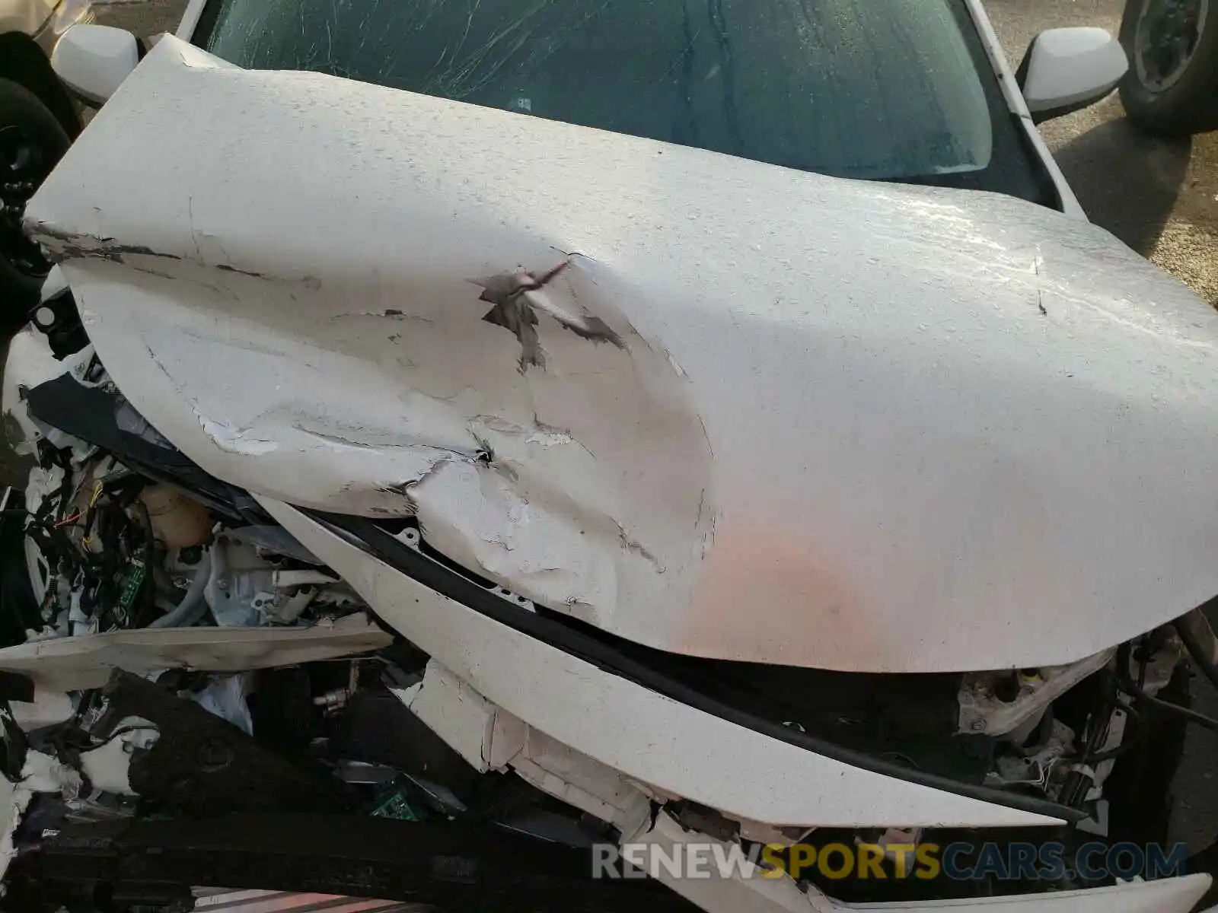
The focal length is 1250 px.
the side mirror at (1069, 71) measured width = 0.6 ft
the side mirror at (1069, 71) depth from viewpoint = 7.5 ft
